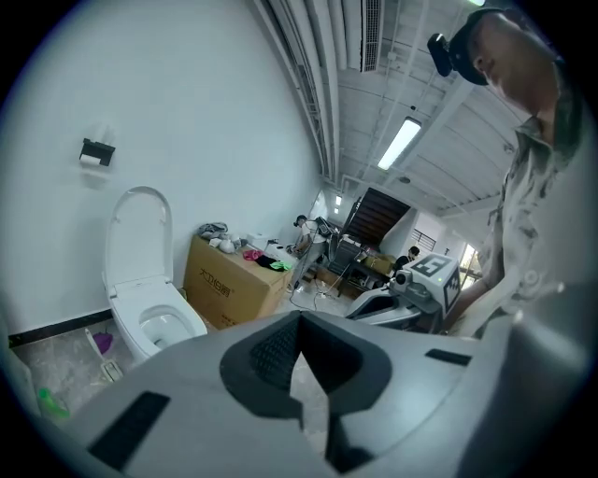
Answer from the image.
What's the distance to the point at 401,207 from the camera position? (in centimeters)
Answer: 370 cm
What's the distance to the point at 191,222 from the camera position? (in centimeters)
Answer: 102 cm
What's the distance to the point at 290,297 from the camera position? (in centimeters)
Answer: 217 cm
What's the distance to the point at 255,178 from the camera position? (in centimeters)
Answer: 156 cm
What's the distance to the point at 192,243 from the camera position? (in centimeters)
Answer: 109 cm
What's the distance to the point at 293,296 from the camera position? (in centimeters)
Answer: 225 cm
